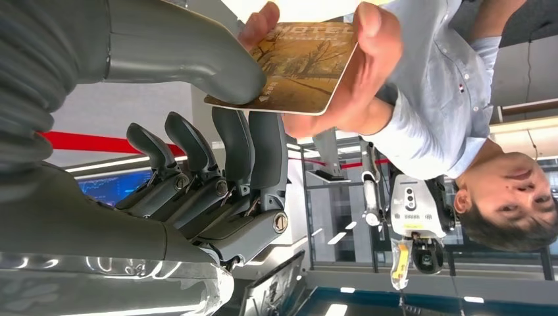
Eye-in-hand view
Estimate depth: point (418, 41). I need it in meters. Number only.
0.511

